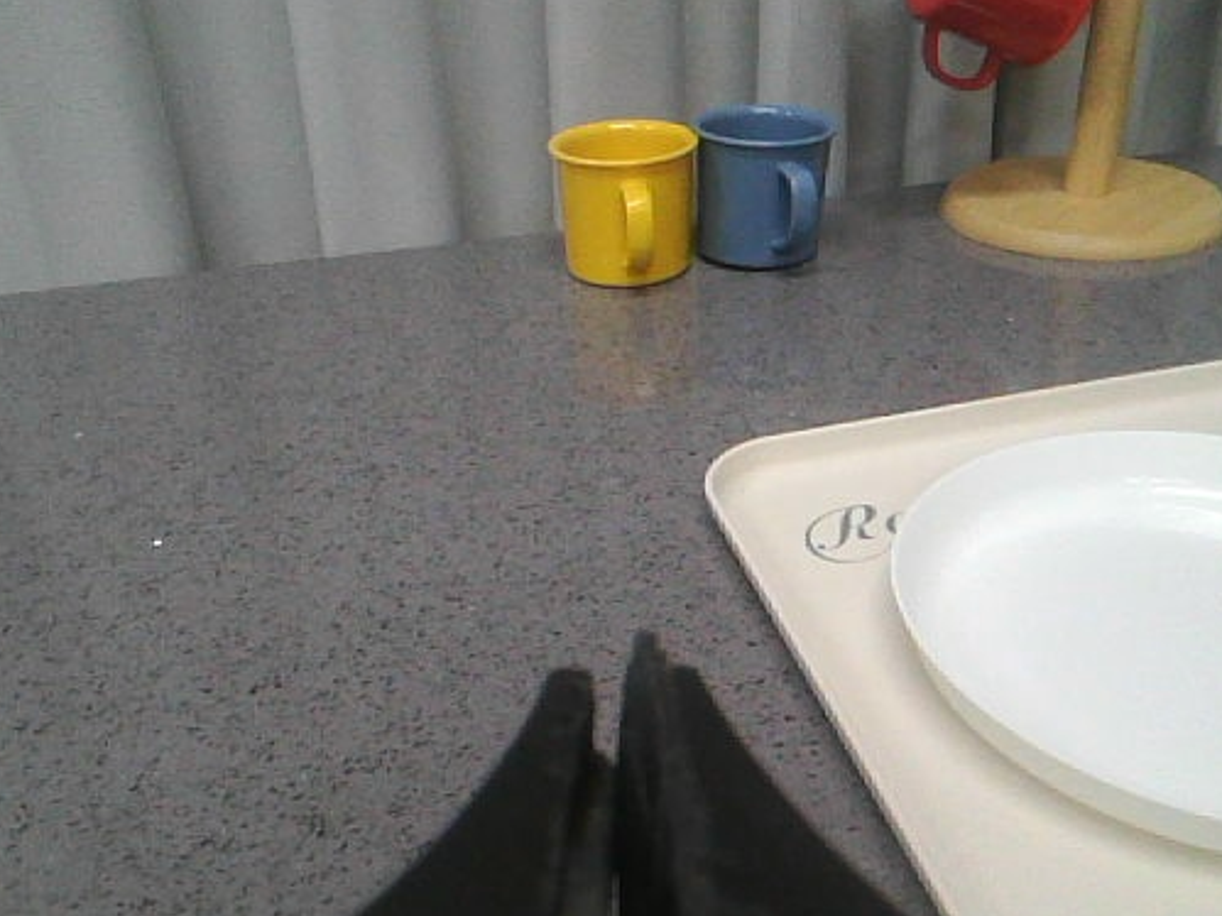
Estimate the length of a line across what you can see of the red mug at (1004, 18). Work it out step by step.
True size ~ 7.6 cm
Opposite edges: (919, 18), (1083, 18)
Size in the image = 1083 - 919 = 164 px
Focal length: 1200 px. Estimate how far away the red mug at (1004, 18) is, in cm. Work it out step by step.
Distance = focal length * true size / size in the image = 1200 * 7.6 / 164 = 55.6 cm
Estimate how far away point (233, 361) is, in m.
0.561
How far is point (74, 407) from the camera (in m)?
0.525
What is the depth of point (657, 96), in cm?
68.3
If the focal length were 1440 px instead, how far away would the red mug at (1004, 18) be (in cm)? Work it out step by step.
Distance = focal length * true size / size in the image = 1440 * 7.6 / 164 = 66.7 cm
